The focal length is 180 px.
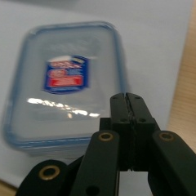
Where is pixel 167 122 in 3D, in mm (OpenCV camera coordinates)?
(70, 24, 175)

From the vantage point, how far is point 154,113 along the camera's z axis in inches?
7.10

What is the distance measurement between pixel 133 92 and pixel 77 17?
0.499 ft

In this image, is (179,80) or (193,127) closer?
(193,127)

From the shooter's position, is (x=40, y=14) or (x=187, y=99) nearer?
(x=187, y=99)

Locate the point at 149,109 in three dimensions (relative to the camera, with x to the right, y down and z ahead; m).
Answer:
(0.054, 0.012, 0.183)

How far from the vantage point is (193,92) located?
202mm

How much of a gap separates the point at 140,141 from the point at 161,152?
15 millimetres

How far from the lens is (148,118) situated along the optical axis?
0.080 meters

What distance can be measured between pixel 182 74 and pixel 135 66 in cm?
6.1

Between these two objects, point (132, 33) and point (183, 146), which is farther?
point (132, 33)

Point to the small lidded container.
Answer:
(64, 87)

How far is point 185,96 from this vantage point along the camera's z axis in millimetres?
200

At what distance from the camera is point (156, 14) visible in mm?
257

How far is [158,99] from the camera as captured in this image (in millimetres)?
188

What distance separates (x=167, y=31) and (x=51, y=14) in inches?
6.84

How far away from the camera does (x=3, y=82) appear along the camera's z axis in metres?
0.219

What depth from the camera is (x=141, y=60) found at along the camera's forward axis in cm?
21.6
